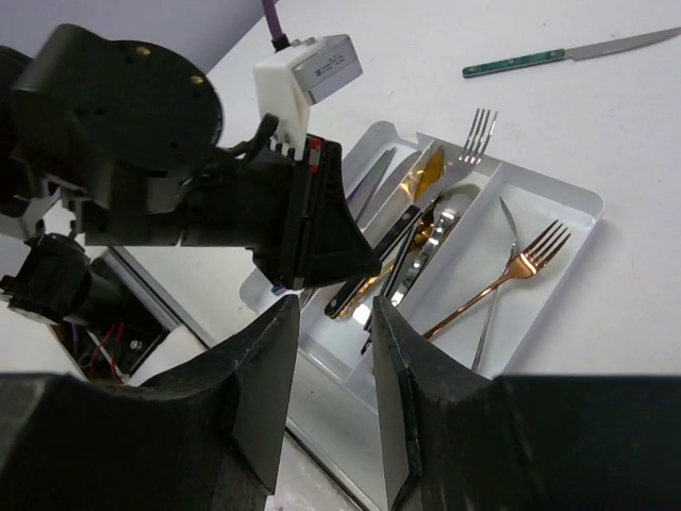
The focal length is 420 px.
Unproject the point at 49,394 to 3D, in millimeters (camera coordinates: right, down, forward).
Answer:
(-26, 12, 35)

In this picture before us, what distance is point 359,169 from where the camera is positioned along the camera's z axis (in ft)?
1.64

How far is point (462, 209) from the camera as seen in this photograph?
1.402ft

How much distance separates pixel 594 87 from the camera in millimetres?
451

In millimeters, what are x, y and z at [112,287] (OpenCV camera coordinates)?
(-293, 43, 510)

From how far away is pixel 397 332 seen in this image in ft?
0.34

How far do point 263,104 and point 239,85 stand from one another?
19.09 inches

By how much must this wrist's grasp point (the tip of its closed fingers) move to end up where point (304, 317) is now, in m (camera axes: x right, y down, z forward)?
(-0.039, 0.046, 0.269)

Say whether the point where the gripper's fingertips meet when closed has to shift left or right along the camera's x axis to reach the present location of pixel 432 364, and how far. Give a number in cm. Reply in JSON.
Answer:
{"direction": "right", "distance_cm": 2.3}

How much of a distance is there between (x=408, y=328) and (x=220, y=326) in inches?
15.93

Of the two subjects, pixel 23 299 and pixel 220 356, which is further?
pixel 23 299

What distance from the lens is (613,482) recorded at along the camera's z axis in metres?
0.03

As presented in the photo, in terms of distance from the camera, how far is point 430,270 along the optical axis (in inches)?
15.69

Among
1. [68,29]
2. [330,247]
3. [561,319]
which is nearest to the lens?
[68,29]

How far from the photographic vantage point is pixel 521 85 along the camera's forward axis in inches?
19.13

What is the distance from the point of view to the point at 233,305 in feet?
1.58

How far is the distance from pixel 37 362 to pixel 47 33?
1.512 feet

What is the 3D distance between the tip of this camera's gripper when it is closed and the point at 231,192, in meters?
0.12

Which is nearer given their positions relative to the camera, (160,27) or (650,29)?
(650,29)

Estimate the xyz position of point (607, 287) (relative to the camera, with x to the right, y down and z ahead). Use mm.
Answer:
(220, 30, 354)

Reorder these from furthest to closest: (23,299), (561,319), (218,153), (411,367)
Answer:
(23,299), (561,319), (218,153), (411,367)

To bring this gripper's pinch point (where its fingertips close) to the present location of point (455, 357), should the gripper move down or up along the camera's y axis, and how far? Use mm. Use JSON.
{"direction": "down", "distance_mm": 73}

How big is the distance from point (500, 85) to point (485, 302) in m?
0.28

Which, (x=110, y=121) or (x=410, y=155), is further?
(x=410, y=155)

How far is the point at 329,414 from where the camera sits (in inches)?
15.17

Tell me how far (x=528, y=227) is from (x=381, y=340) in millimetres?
328

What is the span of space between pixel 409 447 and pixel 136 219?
7.53 inches
